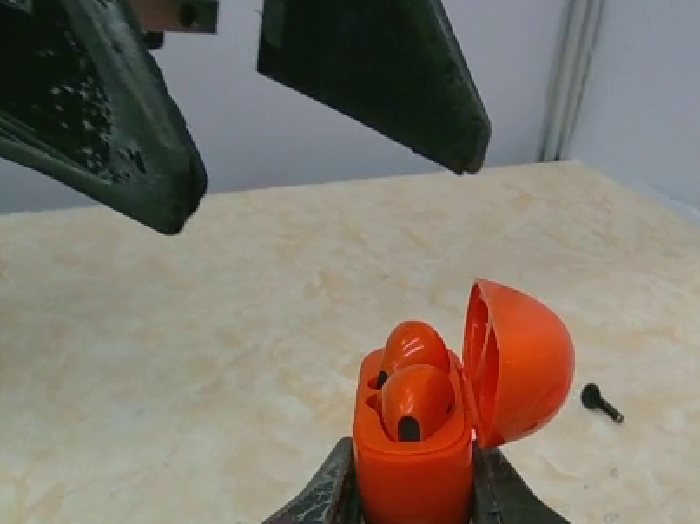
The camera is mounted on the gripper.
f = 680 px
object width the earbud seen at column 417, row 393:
0.5 inches
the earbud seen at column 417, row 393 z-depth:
4.6 inches
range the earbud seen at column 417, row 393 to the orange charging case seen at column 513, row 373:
0.7 inches
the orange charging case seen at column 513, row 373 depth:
4.3 inches
